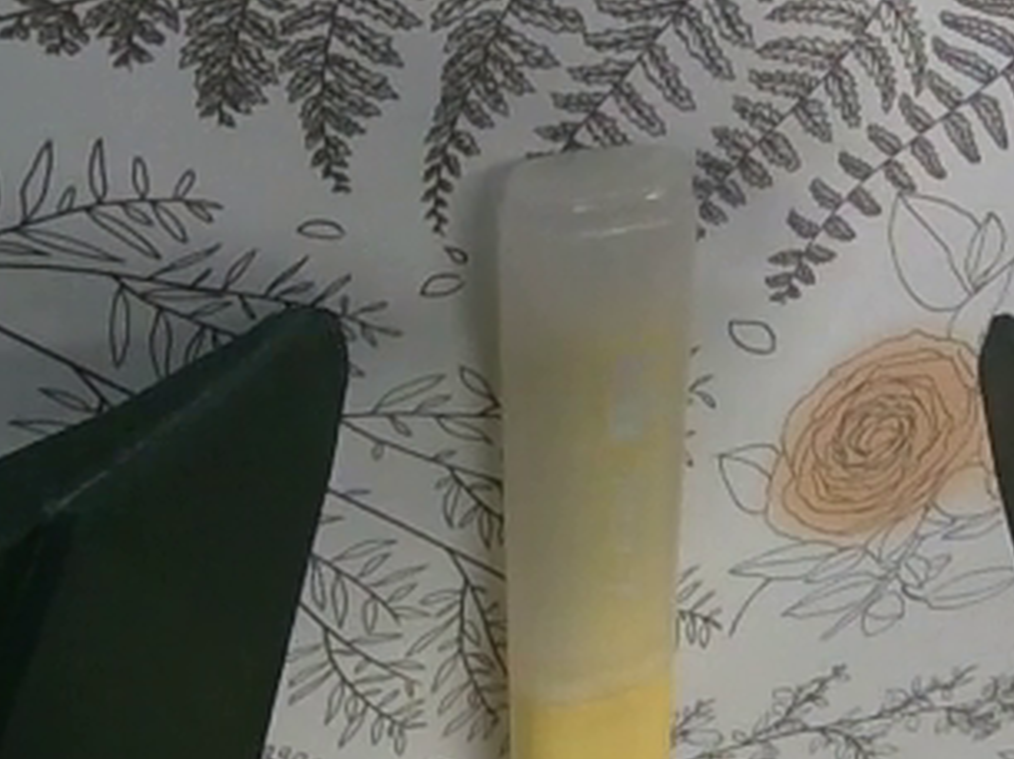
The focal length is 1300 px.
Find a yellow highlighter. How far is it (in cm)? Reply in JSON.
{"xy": [598, 227], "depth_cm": 14.4}
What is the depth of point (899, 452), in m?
0.204
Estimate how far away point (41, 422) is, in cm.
14.3
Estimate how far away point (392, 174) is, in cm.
14.5
